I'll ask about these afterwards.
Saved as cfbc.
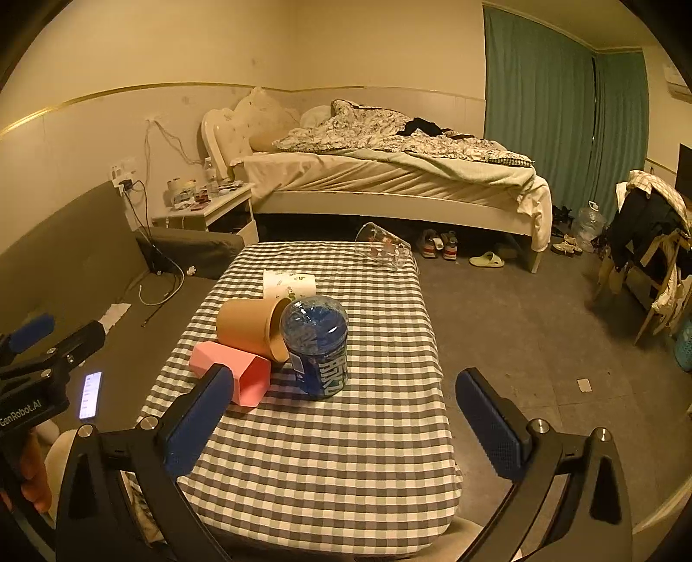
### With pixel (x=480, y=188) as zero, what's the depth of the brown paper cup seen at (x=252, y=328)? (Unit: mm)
-931

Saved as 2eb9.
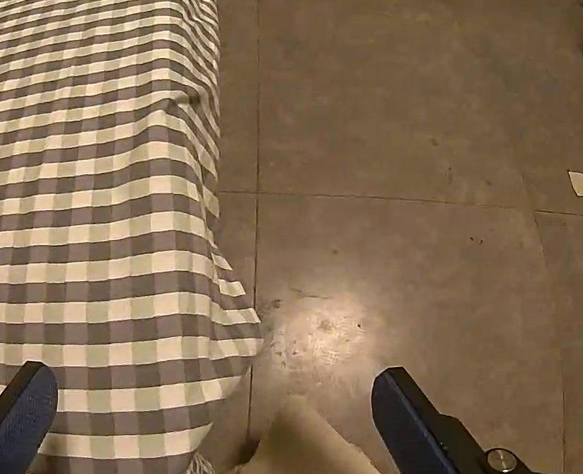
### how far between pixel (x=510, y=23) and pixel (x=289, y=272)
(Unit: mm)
1157

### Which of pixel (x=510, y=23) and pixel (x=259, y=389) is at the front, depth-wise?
pixel (x=259, y=389)

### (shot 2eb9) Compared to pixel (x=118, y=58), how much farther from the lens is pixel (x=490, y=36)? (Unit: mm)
884

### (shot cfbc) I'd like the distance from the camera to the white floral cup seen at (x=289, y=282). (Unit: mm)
399

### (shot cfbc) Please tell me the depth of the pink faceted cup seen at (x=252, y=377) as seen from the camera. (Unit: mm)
296

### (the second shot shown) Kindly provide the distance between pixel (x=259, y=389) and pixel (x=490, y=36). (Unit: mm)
1173

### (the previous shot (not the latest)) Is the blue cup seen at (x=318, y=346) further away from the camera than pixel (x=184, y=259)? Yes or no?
No.

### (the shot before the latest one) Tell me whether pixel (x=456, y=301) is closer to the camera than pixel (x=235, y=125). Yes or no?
Yes.

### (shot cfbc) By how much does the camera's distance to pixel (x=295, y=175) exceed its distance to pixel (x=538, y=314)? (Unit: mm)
291

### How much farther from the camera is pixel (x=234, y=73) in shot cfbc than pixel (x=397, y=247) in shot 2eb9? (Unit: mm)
593

